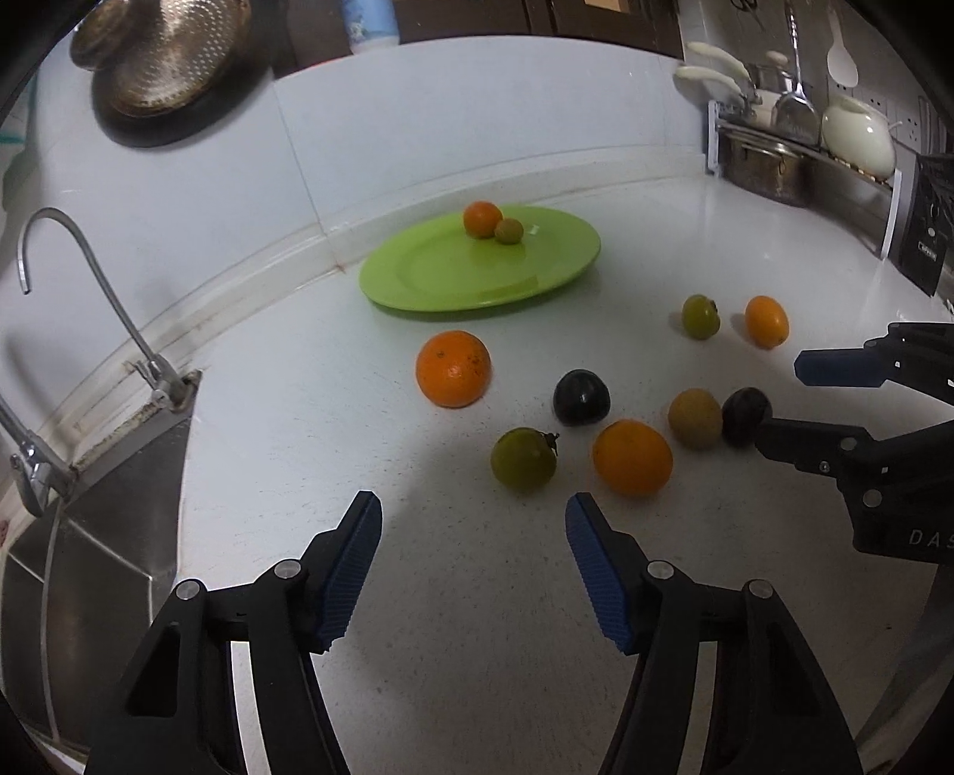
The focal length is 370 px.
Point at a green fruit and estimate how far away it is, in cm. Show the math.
Pixel: (524, 453)
Opposite edges: (490, 458), (555, 461)
Size in the image = sqrt((555 - 490)^2 + (461 - 458)^2) = 65 px
Real size: about 2.7 cm
Distance = focal length * real size / size in the image = 370 * 2.7 / 65 = 15.4 cm
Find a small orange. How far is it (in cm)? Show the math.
Pixel: (452, 369)
Opposite edges: (453, 330), (453, 407)
Size in the image = 407 - 330 = 77 px
Real size: about 4.1 cm
Distance = focal length * real size / size in the image = 370 * 4.1 / 77 = 19.7 cm
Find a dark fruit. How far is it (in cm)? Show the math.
Pixel: (581, 396)
Opposite edges: (576, 370), (585, 424)
Size in the image = sqrt((585 - 576)^2 + (424 - 370)^2) = 55 px
Real size: about 2.6 cm
Distance = focal length * real size / size in the image = 370 * 2.6 / 55 = 17.5 cm
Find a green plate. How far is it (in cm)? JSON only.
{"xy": [429, 267], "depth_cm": 32.0}
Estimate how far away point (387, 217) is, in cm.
37.0
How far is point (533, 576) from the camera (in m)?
0.132
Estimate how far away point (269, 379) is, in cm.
25.9
